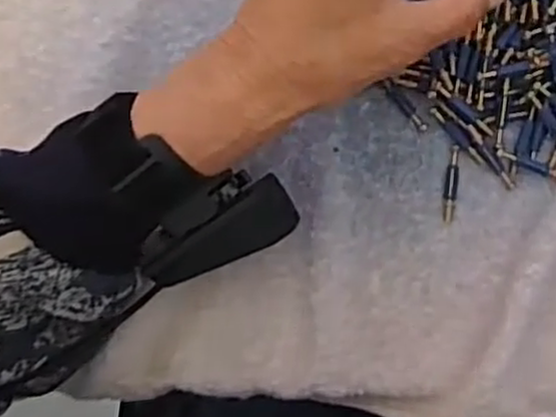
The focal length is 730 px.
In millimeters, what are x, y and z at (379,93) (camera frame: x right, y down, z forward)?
(55, -61, 384)

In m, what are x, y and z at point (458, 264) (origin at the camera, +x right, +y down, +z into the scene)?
(0.095, 0.029, 0.372)

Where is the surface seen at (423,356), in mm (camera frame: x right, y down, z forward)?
(76, 77, 373)

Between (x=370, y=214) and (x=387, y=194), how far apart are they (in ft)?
0.04

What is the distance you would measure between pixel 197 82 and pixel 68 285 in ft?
0.32

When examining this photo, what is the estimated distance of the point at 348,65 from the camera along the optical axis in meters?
0.30

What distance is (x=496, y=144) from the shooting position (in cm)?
36.3

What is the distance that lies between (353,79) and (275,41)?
35 millimetres

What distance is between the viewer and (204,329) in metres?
0.40

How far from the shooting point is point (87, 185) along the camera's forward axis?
1.065 feet

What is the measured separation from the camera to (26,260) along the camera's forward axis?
1.046 feet

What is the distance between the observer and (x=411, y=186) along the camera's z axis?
0.38 metres

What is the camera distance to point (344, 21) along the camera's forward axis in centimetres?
29.7

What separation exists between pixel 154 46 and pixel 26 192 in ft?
0.38

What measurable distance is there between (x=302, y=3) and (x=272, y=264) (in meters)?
0.15

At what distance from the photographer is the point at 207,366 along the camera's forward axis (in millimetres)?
398

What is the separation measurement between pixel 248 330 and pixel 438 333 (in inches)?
3.85

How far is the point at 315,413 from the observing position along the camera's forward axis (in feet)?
1.47
